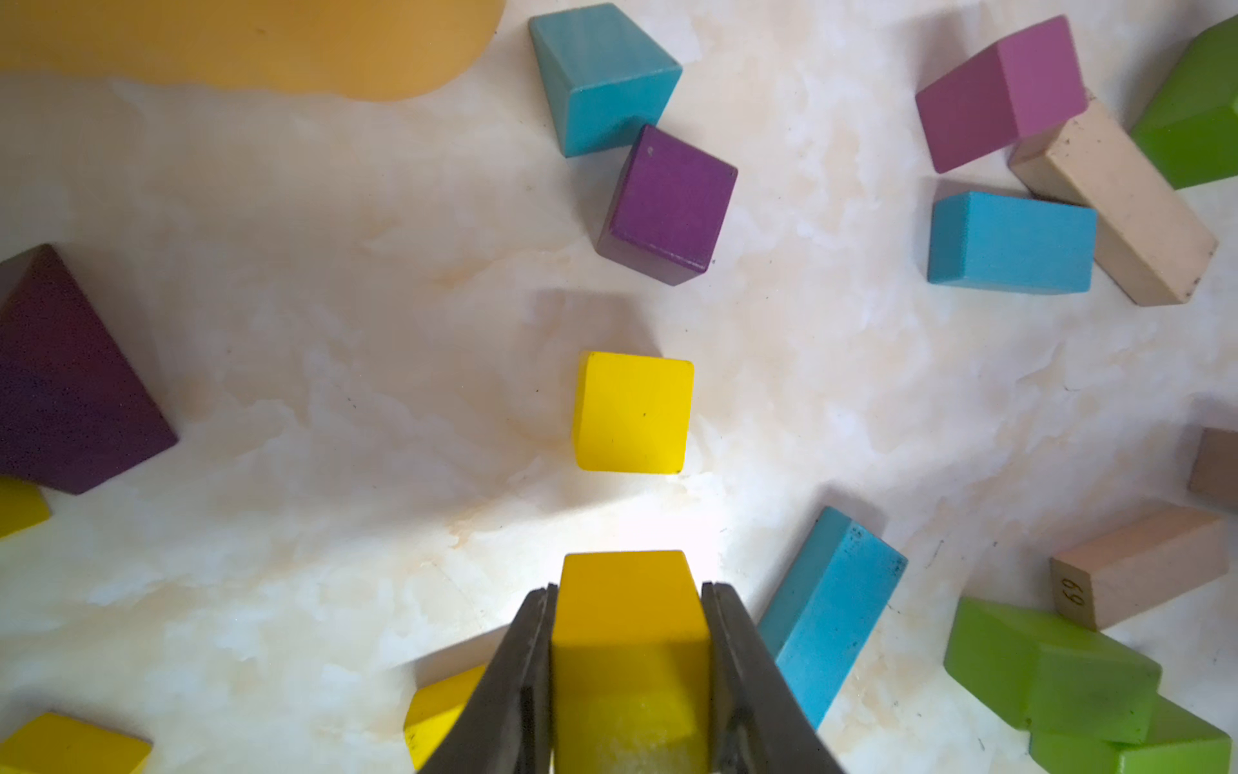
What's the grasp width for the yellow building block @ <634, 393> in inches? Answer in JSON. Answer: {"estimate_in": 1.2}
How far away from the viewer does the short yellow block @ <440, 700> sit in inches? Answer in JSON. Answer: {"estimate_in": 5.1}
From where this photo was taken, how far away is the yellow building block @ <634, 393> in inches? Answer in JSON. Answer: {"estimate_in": 4.6}
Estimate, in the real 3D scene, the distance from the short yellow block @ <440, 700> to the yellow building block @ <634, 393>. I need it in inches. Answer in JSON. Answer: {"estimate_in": 4.2}
